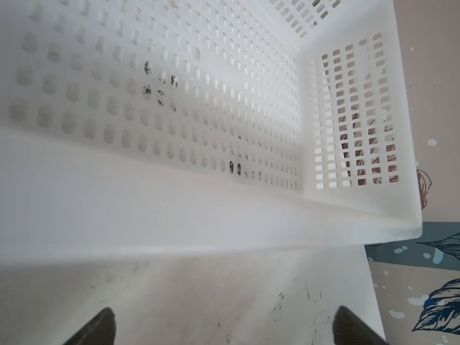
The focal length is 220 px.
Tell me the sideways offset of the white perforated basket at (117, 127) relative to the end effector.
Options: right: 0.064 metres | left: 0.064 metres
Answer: left: 0.064 metres
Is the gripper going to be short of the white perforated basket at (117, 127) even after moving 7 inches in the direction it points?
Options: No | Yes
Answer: No
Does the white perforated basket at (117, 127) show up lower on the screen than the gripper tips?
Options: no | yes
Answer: no
